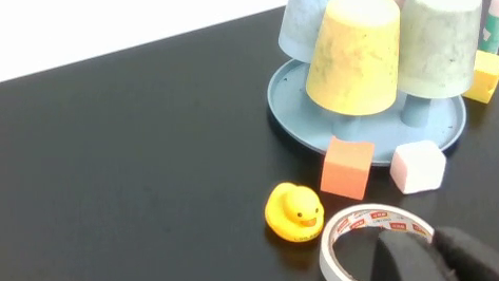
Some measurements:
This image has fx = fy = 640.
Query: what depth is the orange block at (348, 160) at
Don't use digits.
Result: fifty-five centimetres
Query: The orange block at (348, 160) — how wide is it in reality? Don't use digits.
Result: four centimetres
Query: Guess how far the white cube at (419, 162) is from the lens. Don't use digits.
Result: fifty-six centimetres
